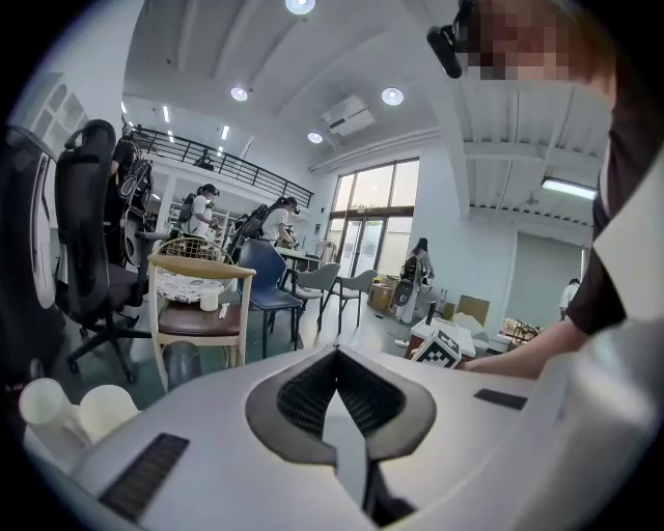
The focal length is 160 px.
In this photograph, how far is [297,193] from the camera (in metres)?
5.951

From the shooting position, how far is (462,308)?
2596 mm

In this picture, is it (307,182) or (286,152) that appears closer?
(286,152)

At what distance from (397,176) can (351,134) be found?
8.692 ft

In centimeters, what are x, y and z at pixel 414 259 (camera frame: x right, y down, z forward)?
(133.5, -14.0, 247.5)

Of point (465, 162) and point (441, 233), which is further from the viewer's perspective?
point (441, 233)

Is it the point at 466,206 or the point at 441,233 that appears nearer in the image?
the point at 466,206

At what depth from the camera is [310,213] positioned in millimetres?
6398

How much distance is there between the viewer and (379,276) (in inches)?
174.18

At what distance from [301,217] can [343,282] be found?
520.5 centimetres

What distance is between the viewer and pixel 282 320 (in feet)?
5.447

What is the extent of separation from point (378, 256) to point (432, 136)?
12.238ft

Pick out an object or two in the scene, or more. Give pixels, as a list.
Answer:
- cups (73,410)

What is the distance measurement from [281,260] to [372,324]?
1654 millimetres

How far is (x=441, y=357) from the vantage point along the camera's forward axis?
212mm

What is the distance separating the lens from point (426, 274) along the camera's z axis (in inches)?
99.53

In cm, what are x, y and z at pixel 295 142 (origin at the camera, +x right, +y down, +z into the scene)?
(-156.6, -494.6, 511.0)

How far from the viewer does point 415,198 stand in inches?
141.25
